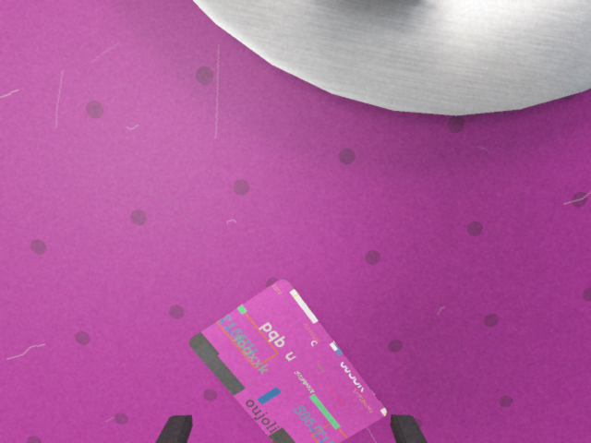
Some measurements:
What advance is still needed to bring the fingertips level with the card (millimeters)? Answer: 38 mm
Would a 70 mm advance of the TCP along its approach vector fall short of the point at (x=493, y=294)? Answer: No
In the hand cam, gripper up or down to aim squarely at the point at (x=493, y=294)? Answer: Up
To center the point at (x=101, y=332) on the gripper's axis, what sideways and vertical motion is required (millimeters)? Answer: 85 mm left, 13 mm up
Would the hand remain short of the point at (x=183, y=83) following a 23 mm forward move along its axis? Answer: Yes
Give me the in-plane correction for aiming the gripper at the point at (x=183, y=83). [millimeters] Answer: 41 mm left, 118 mm up
